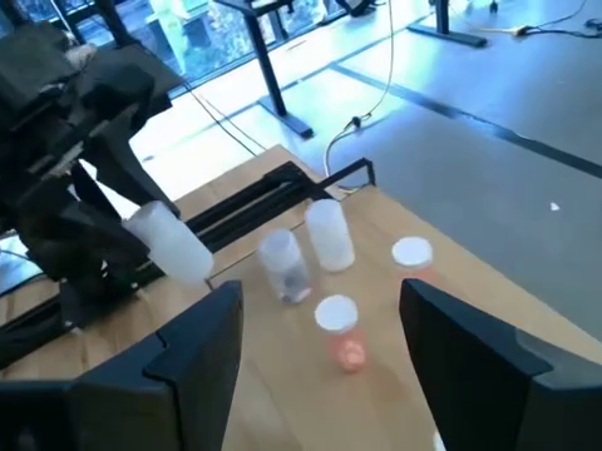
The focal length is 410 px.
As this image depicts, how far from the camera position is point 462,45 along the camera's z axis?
110.25 inches

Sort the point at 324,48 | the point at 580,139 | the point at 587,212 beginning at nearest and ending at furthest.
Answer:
the point at 587,212 < the point at 580,139 < the point at 324,48

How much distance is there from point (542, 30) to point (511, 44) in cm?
22.7

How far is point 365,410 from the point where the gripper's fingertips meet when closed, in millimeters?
196

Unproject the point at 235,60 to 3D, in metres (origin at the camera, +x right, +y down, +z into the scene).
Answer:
(-0.590, -1.470, 3.599)

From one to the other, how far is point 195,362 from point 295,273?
0.872 feet

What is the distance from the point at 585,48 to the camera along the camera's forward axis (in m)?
2.372

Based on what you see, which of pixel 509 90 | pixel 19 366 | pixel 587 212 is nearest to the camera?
pixel 19 366

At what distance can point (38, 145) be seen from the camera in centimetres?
23.9

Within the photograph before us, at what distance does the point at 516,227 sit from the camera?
5.216ft

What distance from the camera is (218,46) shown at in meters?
3.485

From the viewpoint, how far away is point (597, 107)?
6.487 ft

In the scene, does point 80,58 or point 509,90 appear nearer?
point 80,58

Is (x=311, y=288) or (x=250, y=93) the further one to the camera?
(x=250, y=93)

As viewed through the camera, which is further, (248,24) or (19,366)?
(248,24)

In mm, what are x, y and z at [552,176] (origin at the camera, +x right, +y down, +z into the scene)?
(1062, -209, 1733)

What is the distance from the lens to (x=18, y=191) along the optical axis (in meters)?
0.228

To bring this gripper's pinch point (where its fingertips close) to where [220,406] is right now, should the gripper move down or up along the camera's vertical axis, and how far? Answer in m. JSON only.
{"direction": "down", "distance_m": 0.018}

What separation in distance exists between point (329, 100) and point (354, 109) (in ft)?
0.823

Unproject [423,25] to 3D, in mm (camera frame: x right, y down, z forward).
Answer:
(948, -1556, 3167)

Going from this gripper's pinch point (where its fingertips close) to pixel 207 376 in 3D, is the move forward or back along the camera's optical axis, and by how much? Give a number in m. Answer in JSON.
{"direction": "back", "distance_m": 0.038}

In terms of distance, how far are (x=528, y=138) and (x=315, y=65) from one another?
1806mm

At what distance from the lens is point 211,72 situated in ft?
11.818

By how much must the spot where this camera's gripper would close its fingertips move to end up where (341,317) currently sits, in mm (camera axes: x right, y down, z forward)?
(18, 39, 146)

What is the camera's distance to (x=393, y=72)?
280.0 cm

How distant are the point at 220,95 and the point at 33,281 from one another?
9.326ft

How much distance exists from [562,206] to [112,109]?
1754 millimetres
